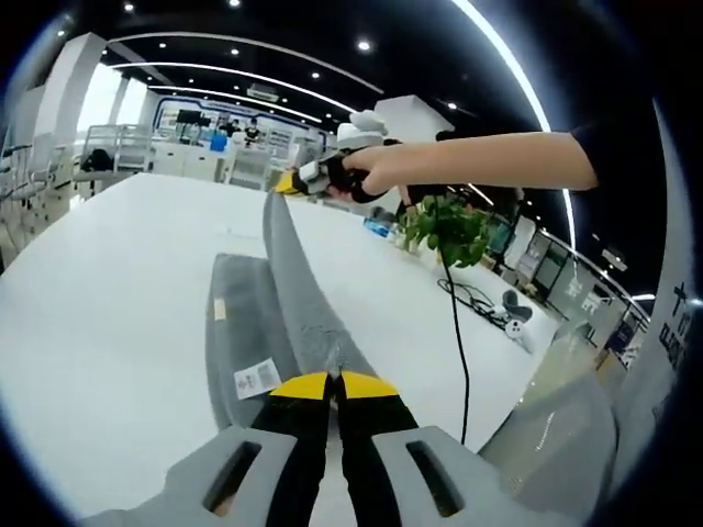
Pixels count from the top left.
Input: distance from camera to the grey rectangular cloth towel at [246, 329] (m)? No need to be exact. Number only.
Output: 0.27
Input: Need the closer of the spot at pixel [223, 148] and the spot at pixel [186, 98] to the camera.
Output: spot at pixel [223, 148]
Input: Depth reading at the spot at pixel [341, 455] (m)? No need to be exact. Number only.
Output: 0.17
Input: whether the spot at pixel [232, 175] is farther from the viewer than the spot at pixel [375, 152]
Output: Yes
Input: In this picture, how far from the camera is the spot at pixel [405, 146] (m)? No need to be exact. Number only.
Output: 0.24
Input: Determine whether the spot at pixel [167, 334] is located at a distance greater than 0.5 m from the camera.
Output: No
Input: If you stretched a string from the spot at pixel [223, 148] straight to the grey rectangular cloth towel at [246, 329], how long would it be (m)? No need to be exact. Number only.
Output: 3.41
